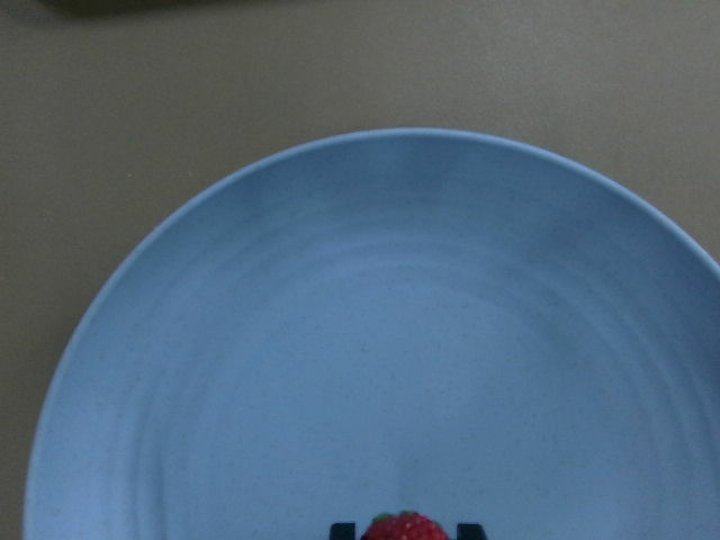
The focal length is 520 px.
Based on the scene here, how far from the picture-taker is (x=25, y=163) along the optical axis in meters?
0.198

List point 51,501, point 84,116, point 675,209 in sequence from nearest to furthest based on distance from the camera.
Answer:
point 51,501 → point 675,209 → point 84,116

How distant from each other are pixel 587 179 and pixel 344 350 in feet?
0.309

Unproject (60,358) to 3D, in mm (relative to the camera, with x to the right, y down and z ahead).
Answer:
(-108, 32, 186)

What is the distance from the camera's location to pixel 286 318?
0.179 metres

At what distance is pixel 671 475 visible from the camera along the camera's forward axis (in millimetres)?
161

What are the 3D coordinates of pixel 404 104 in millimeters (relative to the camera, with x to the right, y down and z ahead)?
(16, -60, 191)

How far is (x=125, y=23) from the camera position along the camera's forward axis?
0.668 ft

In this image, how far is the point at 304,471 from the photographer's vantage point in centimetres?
17.3

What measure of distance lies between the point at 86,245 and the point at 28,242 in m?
0.023

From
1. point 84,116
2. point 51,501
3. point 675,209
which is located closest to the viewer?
point 51,501

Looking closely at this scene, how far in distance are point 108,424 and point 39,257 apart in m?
0.072

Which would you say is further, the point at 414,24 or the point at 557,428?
the point at 414,24

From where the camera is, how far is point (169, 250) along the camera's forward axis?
6.27 inches

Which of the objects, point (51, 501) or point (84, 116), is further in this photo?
point (84, 116)

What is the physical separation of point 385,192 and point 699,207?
0.108 metres

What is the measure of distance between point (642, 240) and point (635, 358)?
1.50 inches

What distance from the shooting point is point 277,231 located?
6.72 inches

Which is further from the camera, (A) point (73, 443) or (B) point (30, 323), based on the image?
(B) point (30, 323)

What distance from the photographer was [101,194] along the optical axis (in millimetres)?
194

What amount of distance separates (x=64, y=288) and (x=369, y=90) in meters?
0.133

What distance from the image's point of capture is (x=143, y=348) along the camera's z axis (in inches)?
6.50

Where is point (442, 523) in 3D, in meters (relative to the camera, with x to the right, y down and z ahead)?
(0.026, 0.082, 0.168)
